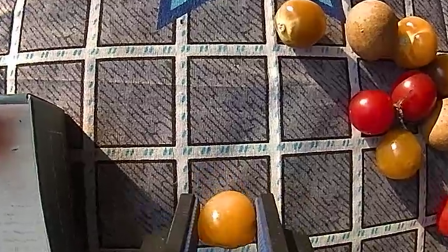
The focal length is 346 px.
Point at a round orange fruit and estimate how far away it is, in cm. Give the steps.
Pixel: (227, 219)
Opposite edges: (227, 190), (227, 248)
Size in the image = 248 - 190 = 58 px
Real size ≈ 2.0 cm
Distance = focal length * real size / size in the image = 346 * 2.0 / 58 = 11.9 cm
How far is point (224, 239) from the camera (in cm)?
11.0
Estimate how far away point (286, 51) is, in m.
0.152
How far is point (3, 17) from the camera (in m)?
0.137
